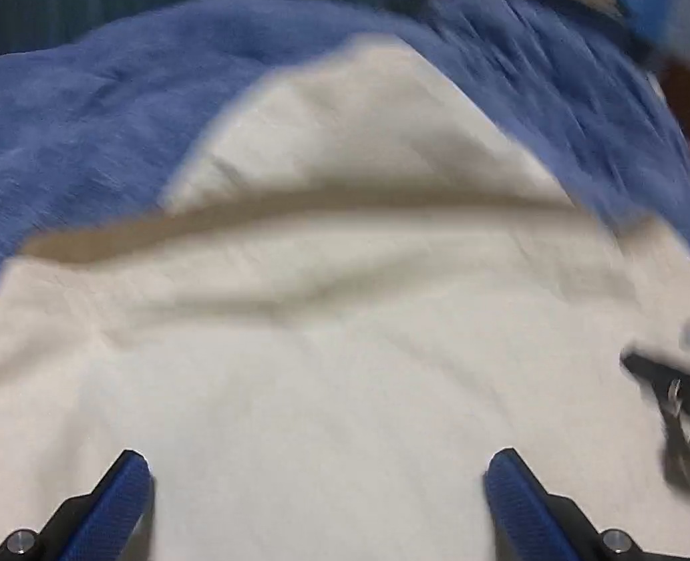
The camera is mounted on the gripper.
**Question:** Is the camera closer to the point at (246, 1) than to the point at (91, 546)? Answer in JSON.
**Answer:** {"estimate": false}

**Question:** Is the camera closer to the point at (124, 473) than to the point at (177, 153)? Answer in JSON.
**Answer:** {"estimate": true}

**Question:** Is the camera closer to the point at (151, 170) than to the point at (265, 66)? Answer in JSON.
**Answer:** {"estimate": true}

